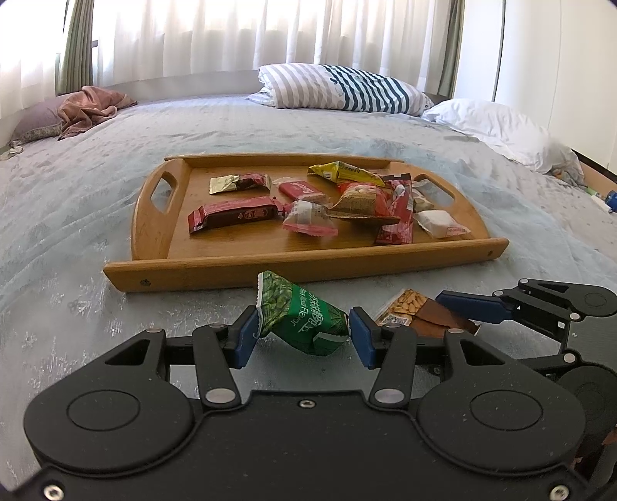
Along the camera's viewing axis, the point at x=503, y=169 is 0.663 m out.
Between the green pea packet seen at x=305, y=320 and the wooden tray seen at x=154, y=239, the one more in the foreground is the green pea packet.
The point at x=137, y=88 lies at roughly 1.258 m from the camera.
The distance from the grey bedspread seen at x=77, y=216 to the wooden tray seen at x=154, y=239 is 0.127 m.
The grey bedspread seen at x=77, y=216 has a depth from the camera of 0.237 m.
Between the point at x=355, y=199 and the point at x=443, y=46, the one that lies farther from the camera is the point at x=443, y=46.
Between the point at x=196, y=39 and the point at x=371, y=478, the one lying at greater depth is the point at x=196, y=39.
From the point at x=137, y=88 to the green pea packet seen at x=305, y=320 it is 1.742 m.
